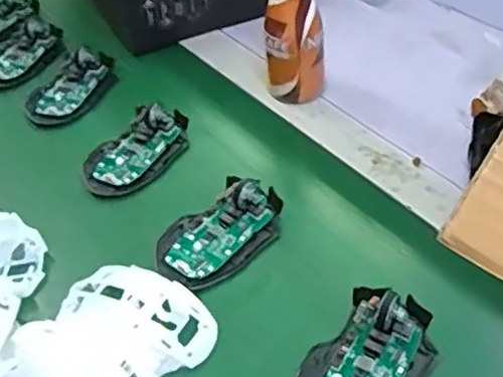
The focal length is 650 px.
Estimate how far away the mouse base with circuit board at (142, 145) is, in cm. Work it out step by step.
Opposite edges: (93, 195), (180, 111)
Actual span ≈ 11.1 cm
Apparent span = √((180 − 93)² + (195 − 111)²) = 121 px
Depth = focal length × actual span ÷ apparent span = 650 × 11.1 ÷ 121 = 59.6 cm
